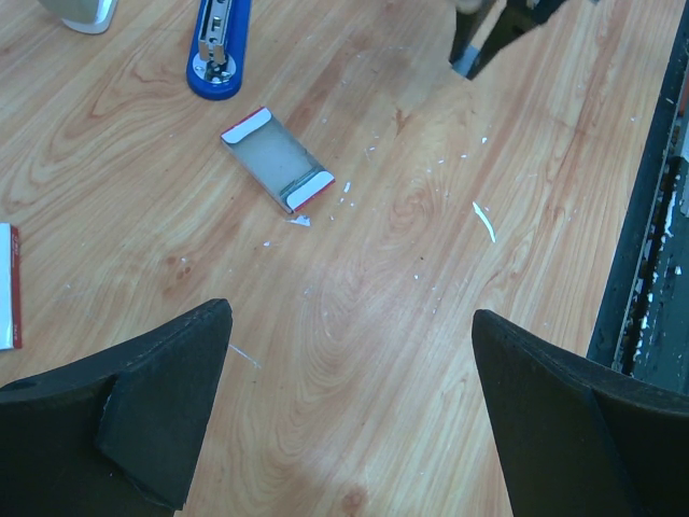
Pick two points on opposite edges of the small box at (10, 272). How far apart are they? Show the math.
Real size ≈ 6.7 cm
Opposite edges: (10, 225), (10, 348)
Size in pixels = 348 − 225 = 123 px
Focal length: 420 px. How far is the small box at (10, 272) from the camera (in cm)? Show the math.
Distance = focal length × real size / size in pixels = 420 × 6.7 / 123 = 22.9 cm
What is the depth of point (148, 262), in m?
0.25
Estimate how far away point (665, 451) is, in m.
0.06
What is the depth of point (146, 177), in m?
0.27
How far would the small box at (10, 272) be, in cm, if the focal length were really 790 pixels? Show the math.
Distance = focal length × real size / size in pixels = 790 × 6.7 / 123 = 43.0 cm
